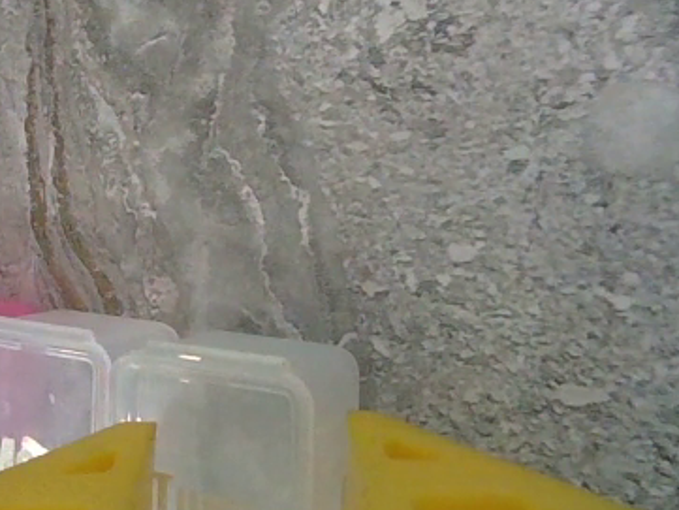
I'm trying to figure out if the point at x=166, y=247 or the point at x=574, y=6 is closer to the camera. Which? Tell me briefly.

Should be the point at x=574, y=6.

Estimate depth: the point at x=503, y=495. I need it in cm. No need to be exact. Tell me briefly.

8cm.

Determine the distance from the point at x=166, y=247 to the pill box seen at x=14, y=405. I need it in cm. No need to be exact. Tell me briefly.

Around 3cm.

What's the distance to the pill box seen at x=14, y=405 from the camera position (cm)? No need to be exact. Tell me briefly.

10cm from the camera.

Check whether the point at x=557, y=494 lies at a greater depth than the point at x=254, y=127. Answer yes or no.

No

